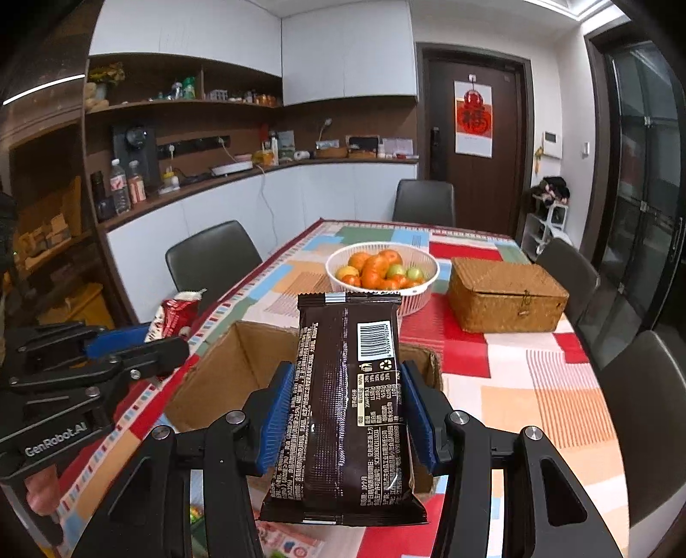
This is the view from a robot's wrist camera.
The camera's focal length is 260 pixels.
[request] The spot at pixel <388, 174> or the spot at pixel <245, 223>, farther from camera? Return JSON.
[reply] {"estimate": "spot at pixel <388, 174>"}
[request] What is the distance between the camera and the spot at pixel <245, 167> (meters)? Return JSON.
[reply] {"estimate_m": 1.29}
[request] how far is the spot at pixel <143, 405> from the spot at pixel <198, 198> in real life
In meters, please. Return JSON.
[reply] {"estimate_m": 1.00}
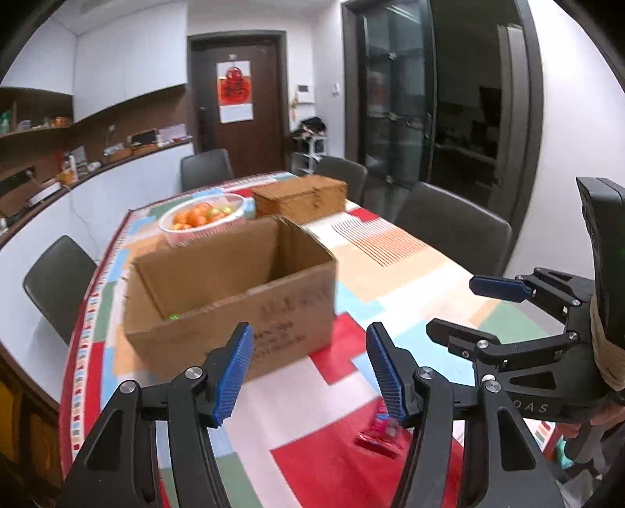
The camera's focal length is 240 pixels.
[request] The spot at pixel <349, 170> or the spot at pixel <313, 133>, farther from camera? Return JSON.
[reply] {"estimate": "spot at pixel <313, 133>"}
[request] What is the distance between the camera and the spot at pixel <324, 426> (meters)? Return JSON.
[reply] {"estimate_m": 0.24}
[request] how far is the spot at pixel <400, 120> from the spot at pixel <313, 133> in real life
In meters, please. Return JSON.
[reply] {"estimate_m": 0.92}
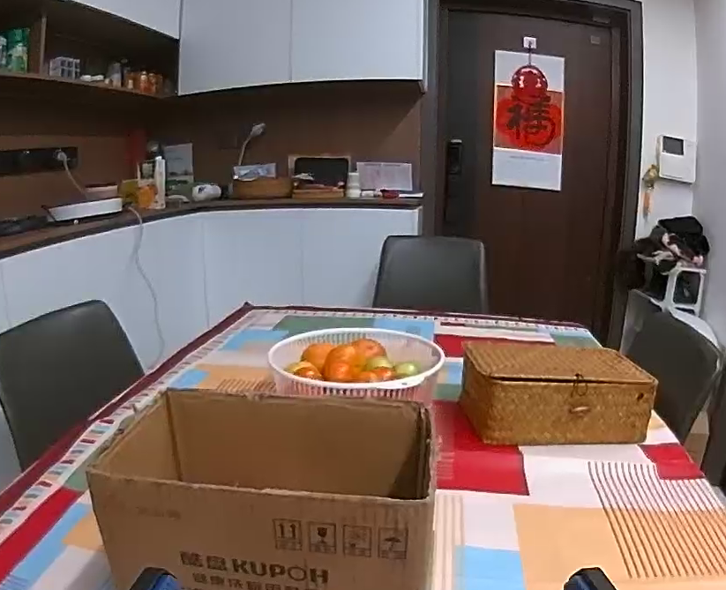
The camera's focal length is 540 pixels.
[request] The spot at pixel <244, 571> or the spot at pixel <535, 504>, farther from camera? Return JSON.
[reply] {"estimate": "spot at pixel <535, 504>"}
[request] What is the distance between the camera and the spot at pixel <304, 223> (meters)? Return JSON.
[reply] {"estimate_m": 2.19}
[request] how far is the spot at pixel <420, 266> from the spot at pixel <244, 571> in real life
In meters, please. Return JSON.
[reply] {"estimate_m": 1.64}
